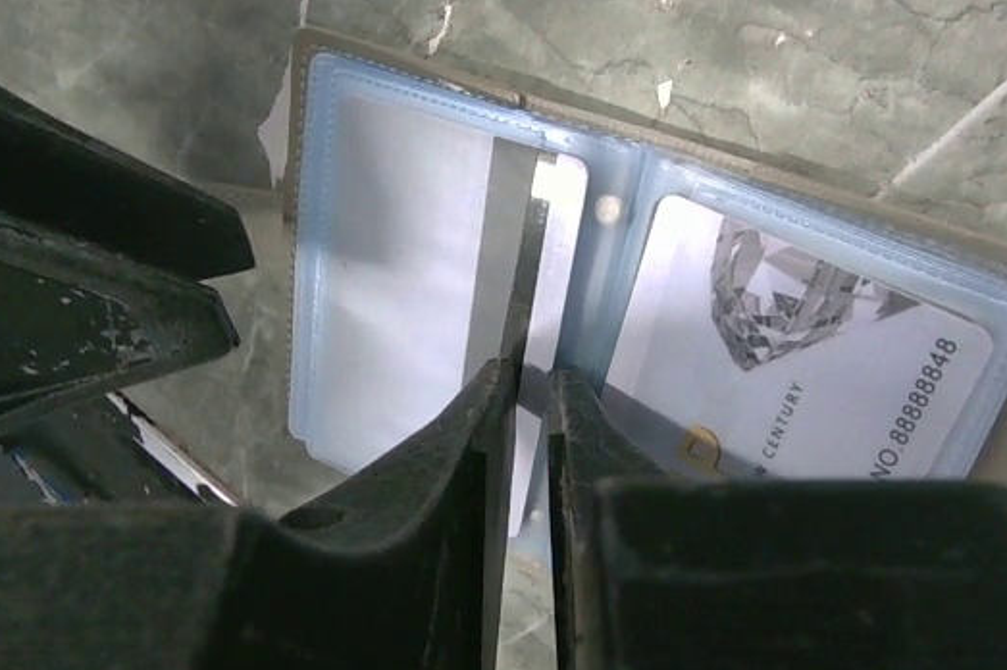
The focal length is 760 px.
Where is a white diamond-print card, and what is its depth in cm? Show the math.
Location: (767, 362)
Endpoints: (629, 312), (940, 446)
Size in pixels = √((940 − 629)² + (446 − 312)²) = 339 px
Real size ≈ 5.3 cm
Depth = focal length × real size ÷ size in pixels = 760 × 5.3 ÷ 339 = 11.9 cm
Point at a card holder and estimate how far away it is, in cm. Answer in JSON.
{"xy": [445, 185], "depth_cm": 14.7}
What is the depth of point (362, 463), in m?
0.181
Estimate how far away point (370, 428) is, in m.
0.175
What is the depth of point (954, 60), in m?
0.108
